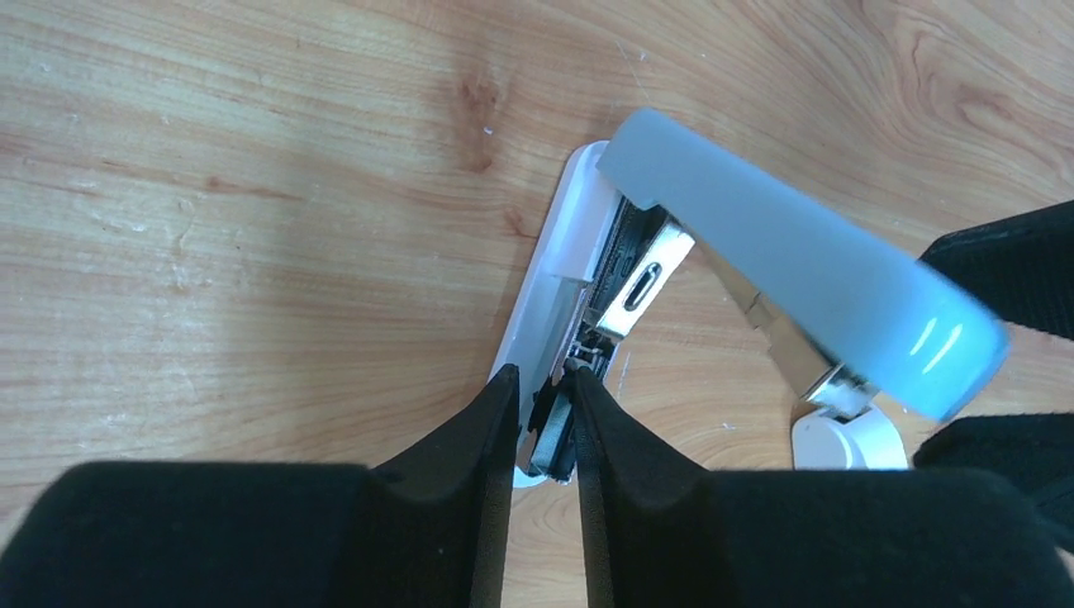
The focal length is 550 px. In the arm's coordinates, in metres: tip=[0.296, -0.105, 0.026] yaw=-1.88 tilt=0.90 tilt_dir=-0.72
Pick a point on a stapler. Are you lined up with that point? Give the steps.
Stapler: at (874, 328)
Going straight down, the gripper lands at: (544, 377)
Error right in the image ≈ 0.007 m
Error up in the image ≈ 0.022 m
Image right, in the arm's axes = (cos(yaw), sin(yaw)) = (cos(-1.88), sin(-1.88)) = (-0.304, -0.953)
Image up, in the arm's axes = (-sin(yaw), cos(yaw)) = (0.953, -0.304)
Move = error right * image right + error up * image up = 0.007 * (-0.304, -0.953) + 0.022 * (0.953, -0.304) = (0.019, -0.013) m
New position = tip + move = (0.296, -0.105) + (0.019, -0.013) = (0.315, -0.118) m
Length of the move = sqrt(0.019^2 + (-0.013)^2) = 0.023 m
Lined up (within 0.02 m)? 0.023 >= 0.02, so no
